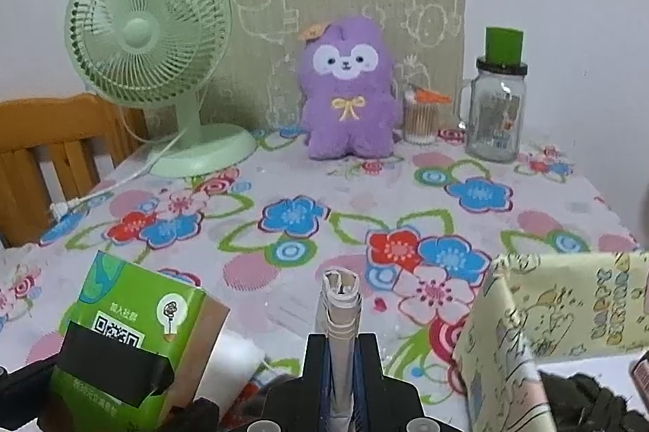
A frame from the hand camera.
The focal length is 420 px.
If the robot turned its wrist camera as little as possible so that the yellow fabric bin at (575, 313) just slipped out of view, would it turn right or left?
left
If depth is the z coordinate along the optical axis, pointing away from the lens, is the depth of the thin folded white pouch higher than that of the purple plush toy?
no
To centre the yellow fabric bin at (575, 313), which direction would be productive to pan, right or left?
right
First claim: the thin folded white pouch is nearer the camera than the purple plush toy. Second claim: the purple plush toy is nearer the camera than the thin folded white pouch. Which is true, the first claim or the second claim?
the first claim
